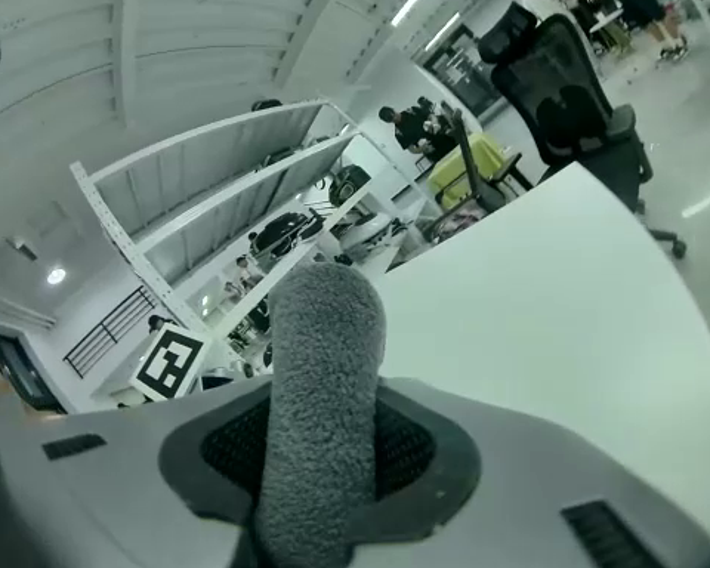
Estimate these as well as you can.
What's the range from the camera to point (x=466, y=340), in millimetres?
Its depth is about 284 millimetres.
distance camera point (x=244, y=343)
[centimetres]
Point (x=244, y=343) sits about 521.3 centimetres away.
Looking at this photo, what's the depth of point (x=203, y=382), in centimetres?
Estimated at 13.7 centimetres.
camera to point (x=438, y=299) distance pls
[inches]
15.9 inches from the camera.
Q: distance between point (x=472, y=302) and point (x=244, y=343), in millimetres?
Just about 5909 millimetres.
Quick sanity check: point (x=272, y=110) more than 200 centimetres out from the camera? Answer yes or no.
no
